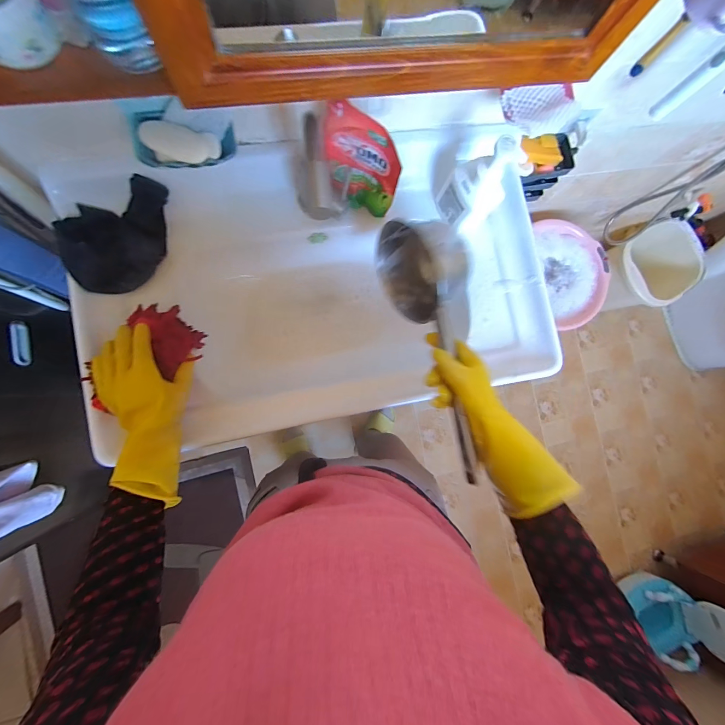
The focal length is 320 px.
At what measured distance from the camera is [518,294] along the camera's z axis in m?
0.62

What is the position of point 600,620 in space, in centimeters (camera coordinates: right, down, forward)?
(21.6, 23.5, 29.4)

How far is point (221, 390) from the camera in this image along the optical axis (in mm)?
550

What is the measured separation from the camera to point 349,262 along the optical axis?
68.2cm

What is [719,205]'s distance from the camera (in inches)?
42.09

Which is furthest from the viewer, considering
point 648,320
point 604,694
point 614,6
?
point 648,320

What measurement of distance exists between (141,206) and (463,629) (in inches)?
26.30

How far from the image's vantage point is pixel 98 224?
503mm

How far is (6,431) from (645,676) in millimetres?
1235

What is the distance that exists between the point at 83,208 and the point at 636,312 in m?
1.83

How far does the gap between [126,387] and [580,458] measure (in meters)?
1.63

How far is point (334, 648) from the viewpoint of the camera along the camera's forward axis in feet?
0.62

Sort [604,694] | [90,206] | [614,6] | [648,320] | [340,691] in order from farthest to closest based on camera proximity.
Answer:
[648,320] > [90,206] > [614,6] > [604,694] > [340,691]

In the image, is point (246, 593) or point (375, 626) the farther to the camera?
point (246, 593)

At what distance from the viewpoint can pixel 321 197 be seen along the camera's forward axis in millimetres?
366

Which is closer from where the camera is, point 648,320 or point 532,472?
point 532,472

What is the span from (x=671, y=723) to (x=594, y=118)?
0.85m

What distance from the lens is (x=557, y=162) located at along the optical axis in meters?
0.63

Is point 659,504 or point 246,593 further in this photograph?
point 659,504

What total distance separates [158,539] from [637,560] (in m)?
1.84

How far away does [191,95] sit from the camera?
304 millimetres

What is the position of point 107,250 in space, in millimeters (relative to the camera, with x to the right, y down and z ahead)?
(-401, -176, 508)

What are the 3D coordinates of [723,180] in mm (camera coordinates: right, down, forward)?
(1082, -545, 969)
